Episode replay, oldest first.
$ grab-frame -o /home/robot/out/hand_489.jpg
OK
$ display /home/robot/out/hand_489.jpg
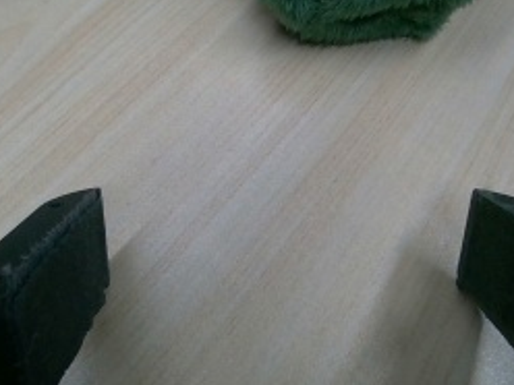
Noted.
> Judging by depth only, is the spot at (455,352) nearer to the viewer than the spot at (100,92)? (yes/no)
yes
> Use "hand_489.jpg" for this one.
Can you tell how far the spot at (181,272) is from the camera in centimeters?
10.4
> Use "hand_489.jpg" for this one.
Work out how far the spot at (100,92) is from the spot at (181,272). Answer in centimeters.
5.9
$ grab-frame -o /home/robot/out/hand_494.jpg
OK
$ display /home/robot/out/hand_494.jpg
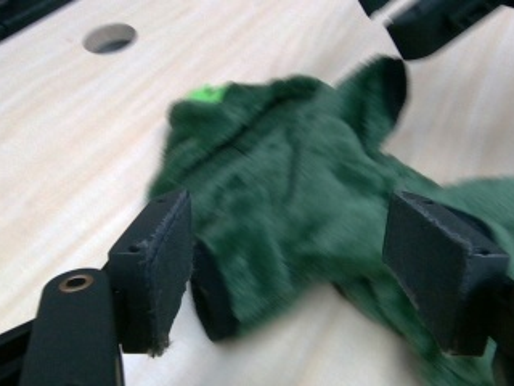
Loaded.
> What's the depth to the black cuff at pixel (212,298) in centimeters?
16.4
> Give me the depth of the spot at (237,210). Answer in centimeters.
17.5
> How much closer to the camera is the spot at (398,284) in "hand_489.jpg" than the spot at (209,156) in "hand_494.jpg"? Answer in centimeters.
10.9
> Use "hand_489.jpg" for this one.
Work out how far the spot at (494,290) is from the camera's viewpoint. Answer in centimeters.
8.2
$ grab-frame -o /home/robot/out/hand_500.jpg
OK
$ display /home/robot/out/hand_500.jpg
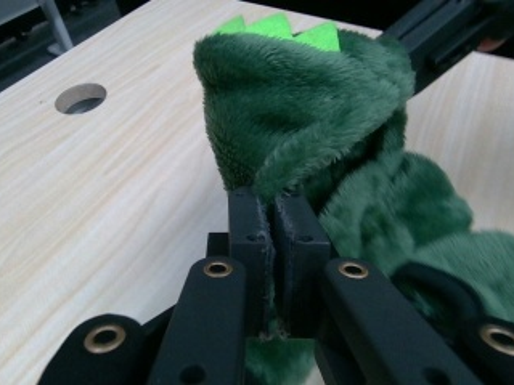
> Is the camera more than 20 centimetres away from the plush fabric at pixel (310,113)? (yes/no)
no
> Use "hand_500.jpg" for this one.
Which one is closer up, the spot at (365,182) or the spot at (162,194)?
spot at (365,182)
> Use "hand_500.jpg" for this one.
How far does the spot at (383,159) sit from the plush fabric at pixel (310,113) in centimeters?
4.9
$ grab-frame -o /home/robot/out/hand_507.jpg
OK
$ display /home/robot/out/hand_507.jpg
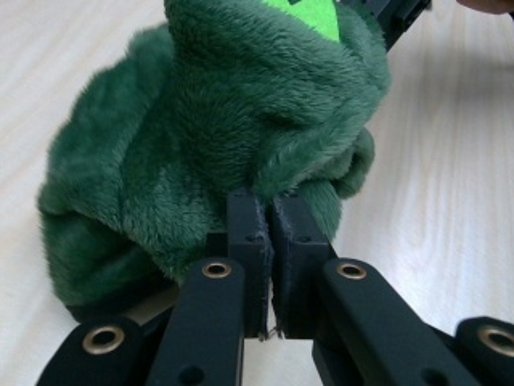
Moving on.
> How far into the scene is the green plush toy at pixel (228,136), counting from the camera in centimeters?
11.2
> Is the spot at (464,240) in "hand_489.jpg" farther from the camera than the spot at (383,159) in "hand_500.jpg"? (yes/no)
no
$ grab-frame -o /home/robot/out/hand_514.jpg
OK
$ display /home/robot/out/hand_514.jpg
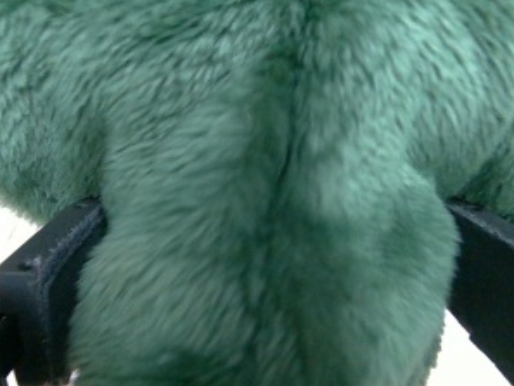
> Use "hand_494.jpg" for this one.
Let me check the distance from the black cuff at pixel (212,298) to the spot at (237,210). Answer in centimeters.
4.4
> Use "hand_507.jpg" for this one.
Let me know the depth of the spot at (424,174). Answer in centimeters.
21.4
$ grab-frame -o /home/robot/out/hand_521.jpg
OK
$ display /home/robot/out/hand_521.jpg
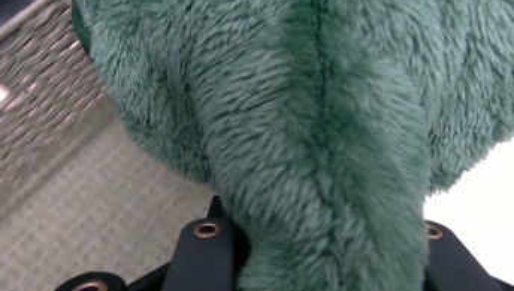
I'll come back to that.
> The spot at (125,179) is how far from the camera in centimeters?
31.4
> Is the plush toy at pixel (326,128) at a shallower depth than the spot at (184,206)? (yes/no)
yes
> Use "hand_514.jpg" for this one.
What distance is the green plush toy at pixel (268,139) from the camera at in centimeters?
7.3
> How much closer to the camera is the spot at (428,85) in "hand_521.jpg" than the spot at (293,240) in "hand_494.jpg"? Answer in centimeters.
9.3
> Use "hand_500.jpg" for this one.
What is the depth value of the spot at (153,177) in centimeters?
26.4
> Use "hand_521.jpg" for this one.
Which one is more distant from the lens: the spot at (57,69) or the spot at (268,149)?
spot at (57,69)
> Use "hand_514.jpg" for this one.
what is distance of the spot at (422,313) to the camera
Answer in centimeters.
7.2
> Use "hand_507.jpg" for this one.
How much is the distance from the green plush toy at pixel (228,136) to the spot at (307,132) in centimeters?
2.7
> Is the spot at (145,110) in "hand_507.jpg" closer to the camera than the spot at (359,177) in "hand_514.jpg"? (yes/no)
no
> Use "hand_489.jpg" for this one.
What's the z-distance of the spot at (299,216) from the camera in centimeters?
11.1
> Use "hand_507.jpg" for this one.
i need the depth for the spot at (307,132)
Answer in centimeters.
9.9
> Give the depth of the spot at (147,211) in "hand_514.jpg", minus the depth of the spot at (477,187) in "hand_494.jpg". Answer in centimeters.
-11.0
